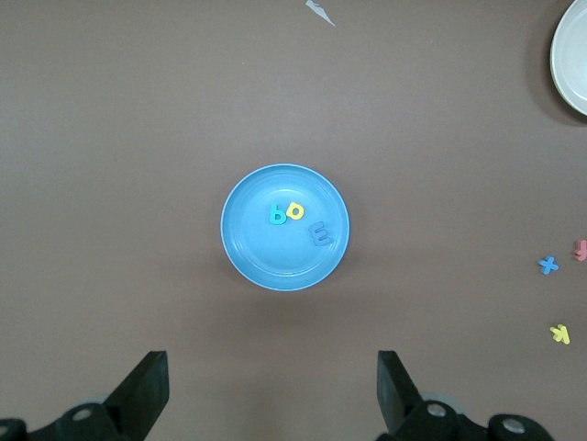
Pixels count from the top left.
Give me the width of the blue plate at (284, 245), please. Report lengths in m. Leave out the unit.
0.195
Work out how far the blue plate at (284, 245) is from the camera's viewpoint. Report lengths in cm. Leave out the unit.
56.7
